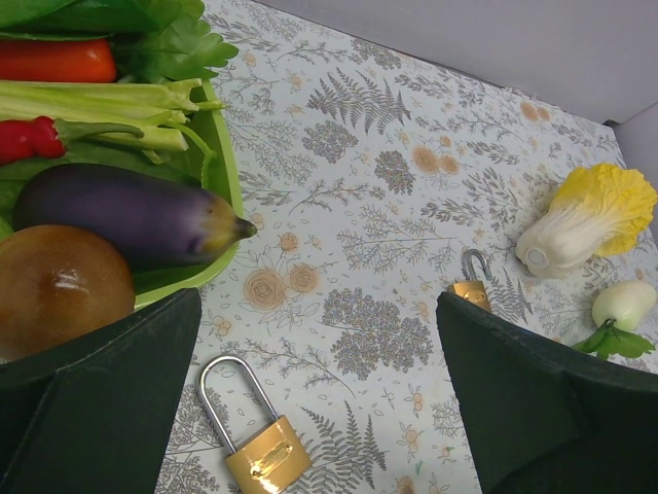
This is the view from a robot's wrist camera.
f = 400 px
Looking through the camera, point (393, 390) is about 15 inches away.
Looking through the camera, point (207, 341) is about 13 inches away.
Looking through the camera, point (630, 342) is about 18 inches away.
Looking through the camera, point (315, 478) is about 13 inches away.
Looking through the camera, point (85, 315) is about 8 inches away.
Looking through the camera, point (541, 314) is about 20 inches away.
